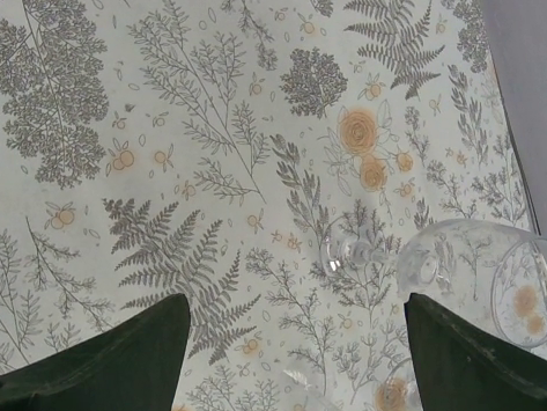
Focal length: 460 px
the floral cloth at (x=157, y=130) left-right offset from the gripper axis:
Left by 108 mm.
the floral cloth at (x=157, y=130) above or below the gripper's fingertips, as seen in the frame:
Above.
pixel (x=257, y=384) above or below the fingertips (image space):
Below.
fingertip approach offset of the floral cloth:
206 mm.
